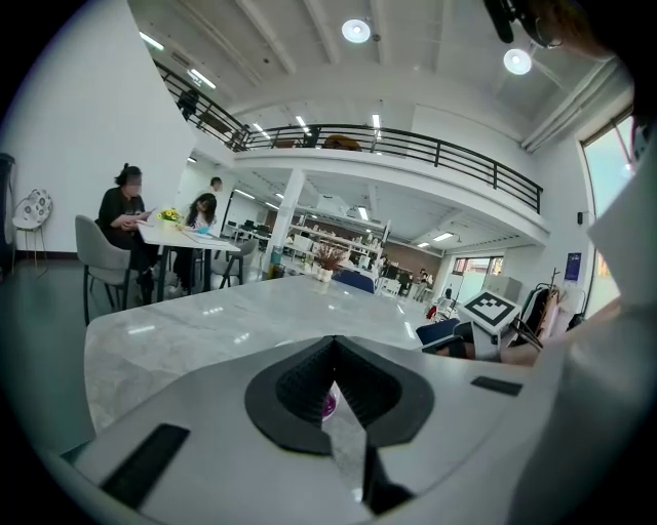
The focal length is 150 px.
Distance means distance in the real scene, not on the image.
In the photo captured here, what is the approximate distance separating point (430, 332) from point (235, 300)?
2.933 feet

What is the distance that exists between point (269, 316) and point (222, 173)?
608.4 cm

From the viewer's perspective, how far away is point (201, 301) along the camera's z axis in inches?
13.55

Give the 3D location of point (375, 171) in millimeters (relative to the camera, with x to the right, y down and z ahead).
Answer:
(802, -1644, 2556)

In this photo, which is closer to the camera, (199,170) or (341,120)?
(199,170)

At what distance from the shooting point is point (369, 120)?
13.154ft

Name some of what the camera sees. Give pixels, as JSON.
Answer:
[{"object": "eggplant", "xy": [330, 401]}]

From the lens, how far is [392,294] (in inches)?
180.92

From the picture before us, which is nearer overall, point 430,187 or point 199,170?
point 430,187

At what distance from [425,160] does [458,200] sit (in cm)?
104.4

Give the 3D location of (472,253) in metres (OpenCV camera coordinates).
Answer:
(4.887, -0.257, 4.272)

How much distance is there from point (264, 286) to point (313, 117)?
6669 millimetres

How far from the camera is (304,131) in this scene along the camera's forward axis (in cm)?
343.1

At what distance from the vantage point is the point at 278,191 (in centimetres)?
486.5

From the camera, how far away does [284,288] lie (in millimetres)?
672

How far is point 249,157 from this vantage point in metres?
3.42

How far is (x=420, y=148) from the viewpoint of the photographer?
252.1cm

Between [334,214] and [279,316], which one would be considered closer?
[279,316]
